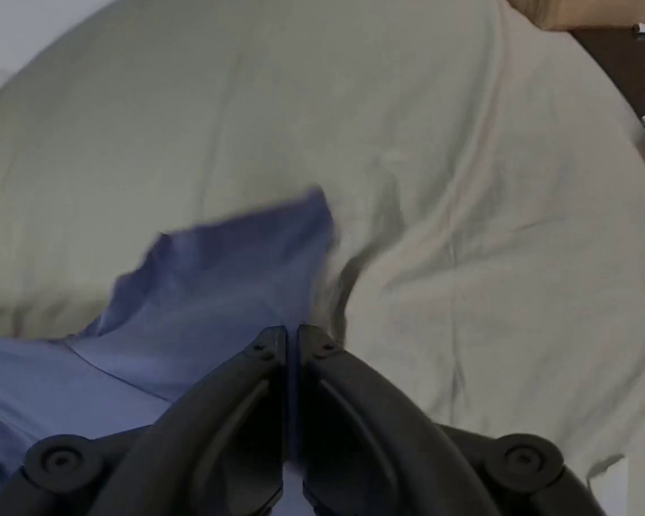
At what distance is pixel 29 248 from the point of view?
1.065 feet

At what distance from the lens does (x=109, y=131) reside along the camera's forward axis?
0.348 m

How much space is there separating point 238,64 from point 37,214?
35.8cm

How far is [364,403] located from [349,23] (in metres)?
0.397

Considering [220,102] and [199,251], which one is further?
[220,102]

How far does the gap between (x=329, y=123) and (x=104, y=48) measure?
53.7cm

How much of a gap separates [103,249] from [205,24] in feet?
1.191

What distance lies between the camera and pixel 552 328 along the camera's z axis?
204 millimetres

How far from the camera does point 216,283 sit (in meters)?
0.251

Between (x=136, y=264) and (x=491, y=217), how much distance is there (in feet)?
1.041

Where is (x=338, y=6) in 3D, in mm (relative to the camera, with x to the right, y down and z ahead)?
(29, -320, 330)

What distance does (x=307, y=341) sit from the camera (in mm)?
98

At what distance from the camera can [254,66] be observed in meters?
0.323

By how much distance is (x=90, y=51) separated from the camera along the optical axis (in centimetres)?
45.5

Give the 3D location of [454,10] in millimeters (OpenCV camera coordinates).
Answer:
(172, -290, 296)

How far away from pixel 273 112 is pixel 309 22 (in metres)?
0.154

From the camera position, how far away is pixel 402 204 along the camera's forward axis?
0.247 metres

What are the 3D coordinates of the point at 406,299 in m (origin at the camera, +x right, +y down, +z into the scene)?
(0.061, 0.031, 0.230)

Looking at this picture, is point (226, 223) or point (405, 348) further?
point (226, 223)

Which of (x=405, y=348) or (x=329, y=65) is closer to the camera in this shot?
(x=405, y=348)

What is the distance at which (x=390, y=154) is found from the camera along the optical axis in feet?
0.855

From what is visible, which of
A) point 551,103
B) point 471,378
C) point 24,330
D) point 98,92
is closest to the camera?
point 471,378

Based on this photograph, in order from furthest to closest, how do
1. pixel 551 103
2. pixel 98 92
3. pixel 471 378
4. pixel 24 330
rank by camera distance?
pixel 98 92 → pixel 24 330 → pixel 551 103 → pixel 471 378
